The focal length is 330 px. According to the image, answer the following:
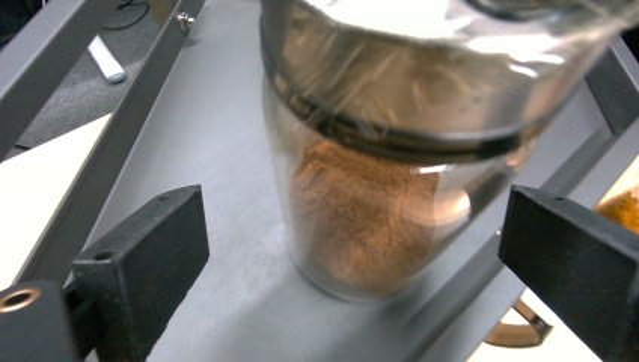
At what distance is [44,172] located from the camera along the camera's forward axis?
305 mm

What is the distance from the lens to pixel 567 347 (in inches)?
8.88

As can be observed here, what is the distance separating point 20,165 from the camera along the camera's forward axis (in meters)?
0.31

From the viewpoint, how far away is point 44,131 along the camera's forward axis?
1.14m

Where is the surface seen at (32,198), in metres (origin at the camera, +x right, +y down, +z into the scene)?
(-0.255, 0.015, 0.288)

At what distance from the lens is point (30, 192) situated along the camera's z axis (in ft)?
0.96

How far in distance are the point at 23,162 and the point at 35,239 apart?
0.320 ft

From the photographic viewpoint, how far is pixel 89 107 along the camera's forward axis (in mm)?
1213

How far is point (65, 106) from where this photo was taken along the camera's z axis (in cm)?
122.2

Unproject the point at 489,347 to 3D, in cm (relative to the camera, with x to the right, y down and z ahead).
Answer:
(11.6, 11.4, 22.3)

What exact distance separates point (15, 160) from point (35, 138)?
107.4cm

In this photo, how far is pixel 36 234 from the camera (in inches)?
10.53

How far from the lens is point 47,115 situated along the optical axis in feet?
3.92

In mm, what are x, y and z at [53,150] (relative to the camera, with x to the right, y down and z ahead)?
(-265, -31, 323)
